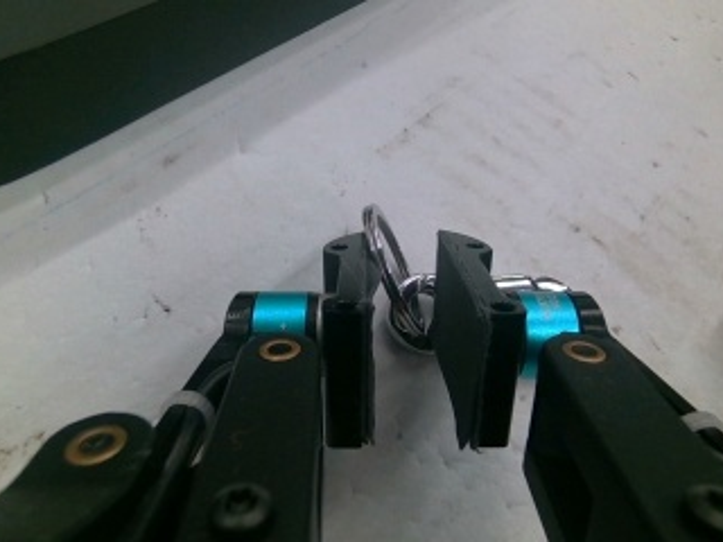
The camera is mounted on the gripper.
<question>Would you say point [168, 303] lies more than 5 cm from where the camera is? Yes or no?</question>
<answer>yes</answer>
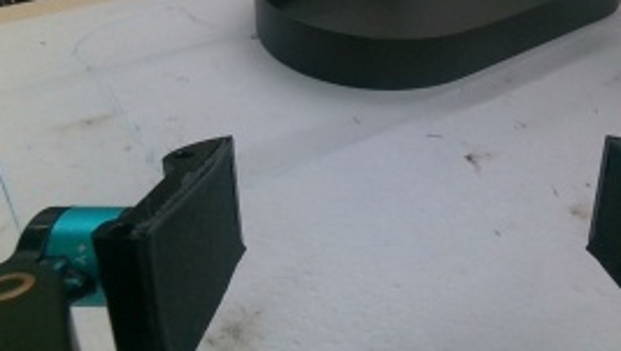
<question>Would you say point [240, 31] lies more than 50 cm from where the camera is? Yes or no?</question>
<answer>no</answer>
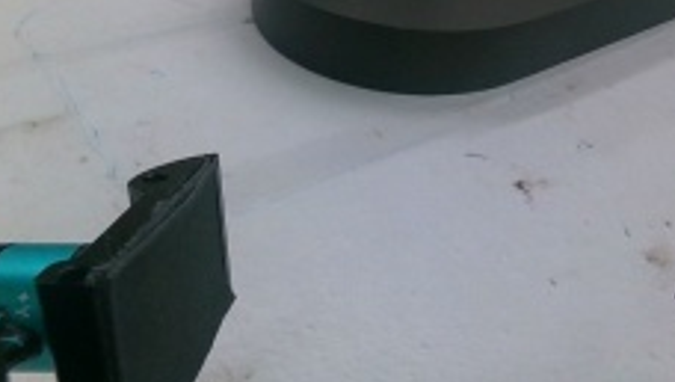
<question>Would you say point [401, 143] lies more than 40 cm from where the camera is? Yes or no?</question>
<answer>no</answer>
